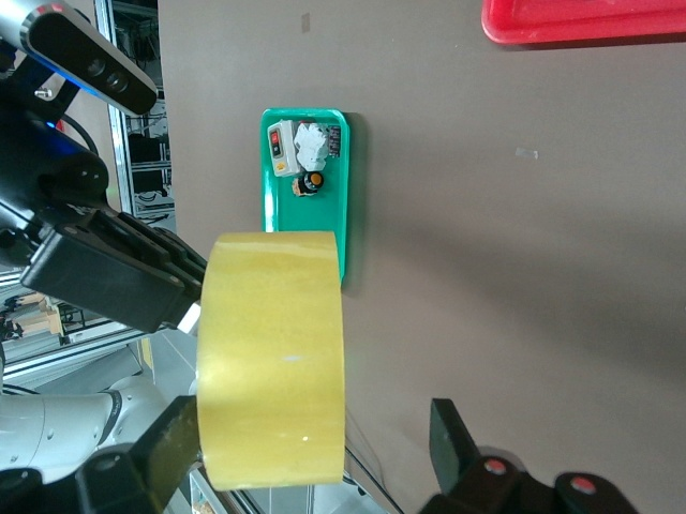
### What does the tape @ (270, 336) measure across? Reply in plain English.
Around 5.1 cm across.

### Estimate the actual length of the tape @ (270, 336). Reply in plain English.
I'd put the tape @ (270, 336) at 9.9 cm.

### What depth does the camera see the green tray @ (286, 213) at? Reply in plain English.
It's about 88.4 cm away.

